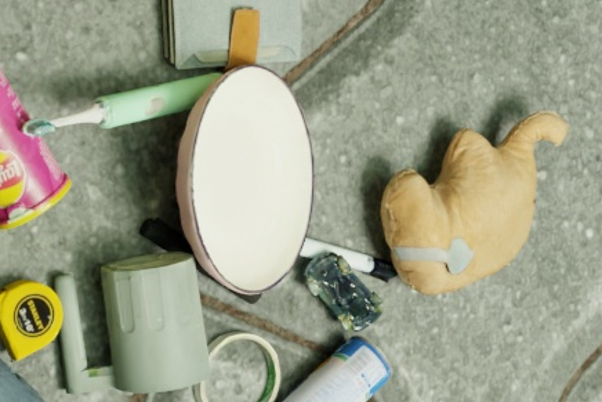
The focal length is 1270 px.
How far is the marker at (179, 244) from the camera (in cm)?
110.7
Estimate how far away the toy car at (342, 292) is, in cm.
117.0
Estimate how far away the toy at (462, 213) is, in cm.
120.8
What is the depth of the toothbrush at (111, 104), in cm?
101.5
